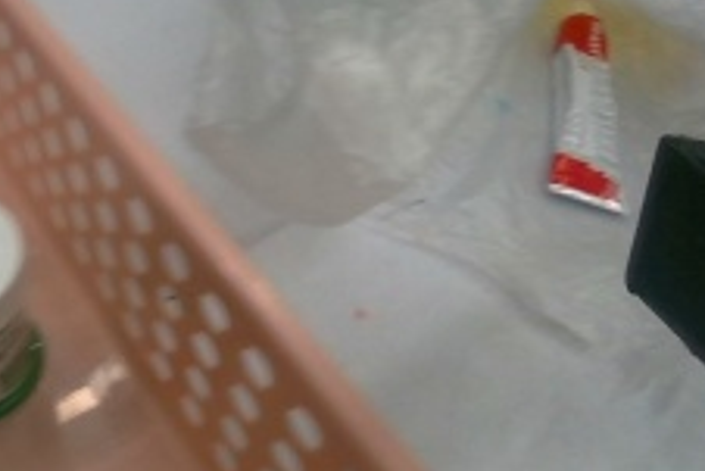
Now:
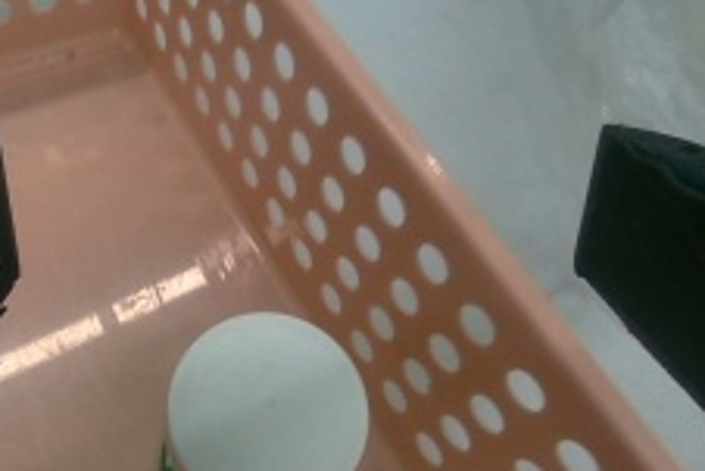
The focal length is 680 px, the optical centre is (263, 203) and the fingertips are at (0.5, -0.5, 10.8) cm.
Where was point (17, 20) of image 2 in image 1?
out of view
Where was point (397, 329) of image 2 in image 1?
[115, 254]
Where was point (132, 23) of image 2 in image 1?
out of view
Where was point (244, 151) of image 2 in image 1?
[3, 128]
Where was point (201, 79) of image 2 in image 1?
out of view
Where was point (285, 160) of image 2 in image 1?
[30, 136]
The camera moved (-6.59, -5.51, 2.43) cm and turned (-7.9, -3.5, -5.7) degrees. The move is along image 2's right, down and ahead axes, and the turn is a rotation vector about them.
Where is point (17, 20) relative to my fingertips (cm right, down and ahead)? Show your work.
Same point in image 1: out of view, so can't triangulate
Depth by eye ≈ 22.2 cm
Right of the camera = (x − centre x) × depth / focal length = (17 − 263) × 22.2 / 680 = -8.0 cm
Down from the camera = (y − centre y) × depth / focal length = (20 − 203) × 22.2 / 680 = -6.0 cm
Offset = (right, down, depth) − fingertips = (-8.0, -6.0, 22.2) − (0.5, -0.5, 10.8) = (-8.5, -5.5, 11.4) cm
If I closed now, would that point be between the fingertips? no
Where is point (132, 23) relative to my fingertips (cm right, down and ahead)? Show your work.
Same point in image 1: out of view, so can't triangulate
Depth by eye ≈ 23.9 cm
Right of the camera = (x − centre x) × depth / focal length = (132 − 263) × 23.9 / 680 = -4.6 cm
Down from the camera = (y − centre y) × depth / focal length = (23 − 203) × 23.9 / 680 = -6.3 cm
Offset = (right, down, depth) − fingertips = (-4.6, -6.3, 23.9) − (0.5, -0.5, 10.8) = (-5.1, -5.8, 13.1) cm
If I closed now, would that point be between the fingertips? no
